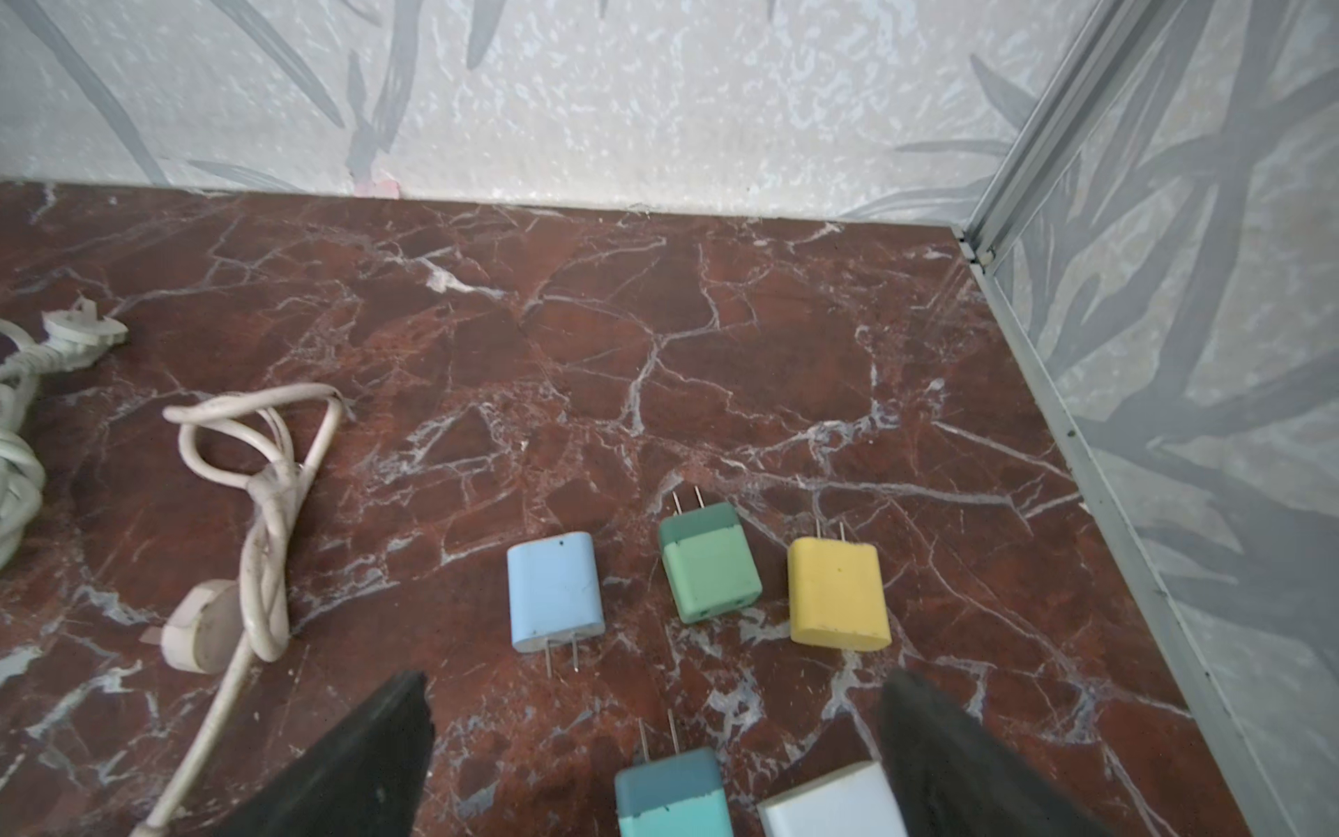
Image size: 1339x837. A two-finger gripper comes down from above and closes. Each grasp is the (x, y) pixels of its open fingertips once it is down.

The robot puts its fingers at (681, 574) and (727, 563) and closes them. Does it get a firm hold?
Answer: No

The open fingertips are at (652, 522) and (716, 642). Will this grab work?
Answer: Yes

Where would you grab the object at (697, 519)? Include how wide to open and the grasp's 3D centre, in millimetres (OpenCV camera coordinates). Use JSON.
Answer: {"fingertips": [[645, 585], [760, 552]], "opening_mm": 64, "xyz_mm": [26, 72, 248]}

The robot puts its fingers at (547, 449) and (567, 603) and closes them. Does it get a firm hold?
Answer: No

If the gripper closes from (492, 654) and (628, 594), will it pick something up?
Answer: Yes

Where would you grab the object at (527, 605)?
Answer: [[495, 612], [621, 584]]

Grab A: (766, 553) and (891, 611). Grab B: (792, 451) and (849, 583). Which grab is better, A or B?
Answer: A

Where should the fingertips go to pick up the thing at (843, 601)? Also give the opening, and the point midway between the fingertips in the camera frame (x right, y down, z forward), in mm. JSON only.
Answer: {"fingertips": [[831, 690], [833, 523]], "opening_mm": 79, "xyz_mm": [92, 85, 241]}

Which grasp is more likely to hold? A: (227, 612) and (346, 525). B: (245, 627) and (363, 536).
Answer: A

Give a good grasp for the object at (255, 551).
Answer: [[222, 479], [280, 409]]

